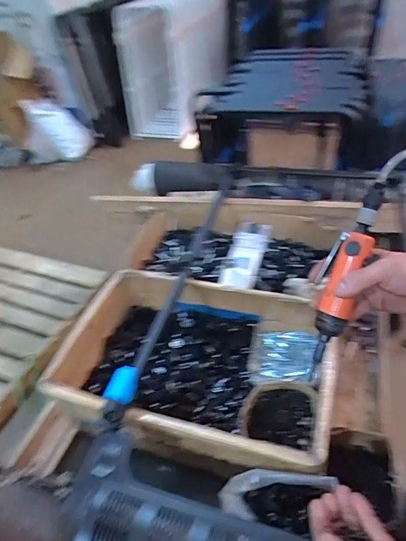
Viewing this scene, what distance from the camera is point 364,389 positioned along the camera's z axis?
861 millimetres

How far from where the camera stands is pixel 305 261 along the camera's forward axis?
3.436ft

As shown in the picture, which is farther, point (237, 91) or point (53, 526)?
point (237, 91)

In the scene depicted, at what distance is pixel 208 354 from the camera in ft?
2.806

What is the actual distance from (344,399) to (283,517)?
35.2 centimetres

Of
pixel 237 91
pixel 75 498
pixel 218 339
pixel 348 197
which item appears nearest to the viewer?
pixel 75 498

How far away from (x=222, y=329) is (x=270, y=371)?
14.7 centimetres

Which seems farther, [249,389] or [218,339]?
[218,339]

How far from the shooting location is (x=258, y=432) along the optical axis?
0.722 meters

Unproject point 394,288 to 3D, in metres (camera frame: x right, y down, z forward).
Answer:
(0.237, 0.022, 0.452)

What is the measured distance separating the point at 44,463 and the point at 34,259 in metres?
1.685

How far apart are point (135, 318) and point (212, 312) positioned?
207mm

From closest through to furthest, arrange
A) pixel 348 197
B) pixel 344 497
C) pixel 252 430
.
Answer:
pixel 344 497
pixel 252 430
pixel 348 197

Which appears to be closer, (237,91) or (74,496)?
(74,496)

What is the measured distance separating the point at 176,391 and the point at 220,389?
9.5 centimetres

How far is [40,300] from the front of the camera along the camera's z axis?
1978 mm

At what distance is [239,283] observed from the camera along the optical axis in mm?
988

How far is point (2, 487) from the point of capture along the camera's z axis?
1.808 feet

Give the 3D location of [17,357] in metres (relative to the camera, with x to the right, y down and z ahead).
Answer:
(-0.866, 0.407, 1.705)

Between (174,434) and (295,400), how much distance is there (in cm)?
26.1

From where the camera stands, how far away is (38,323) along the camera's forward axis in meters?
1.839

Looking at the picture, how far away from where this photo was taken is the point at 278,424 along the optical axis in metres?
0.720

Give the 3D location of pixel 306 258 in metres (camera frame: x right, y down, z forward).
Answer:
(0.298, -0.034, 1.059)
